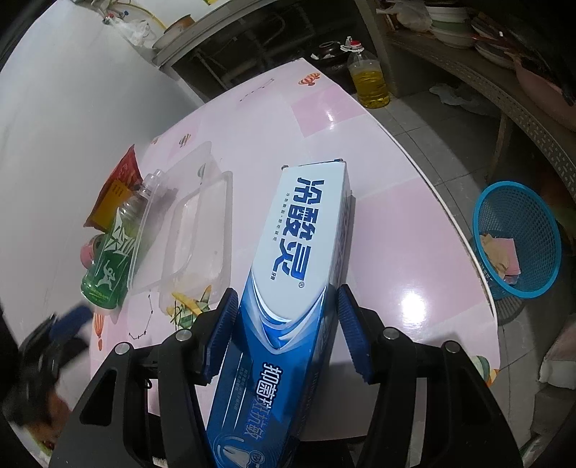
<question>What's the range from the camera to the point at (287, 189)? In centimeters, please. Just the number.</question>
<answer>13.7</answer>
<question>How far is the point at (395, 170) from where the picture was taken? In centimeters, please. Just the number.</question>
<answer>14.8</answer>
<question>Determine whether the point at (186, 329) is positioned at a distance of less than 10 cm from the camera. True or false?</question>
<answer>True.</answer>
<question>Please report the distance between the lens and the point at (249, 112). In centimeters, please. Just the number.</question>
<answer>31.8</answer>
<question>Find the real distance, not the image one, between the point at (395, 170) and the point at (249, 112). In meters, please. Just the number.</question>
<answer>0.269</answer>
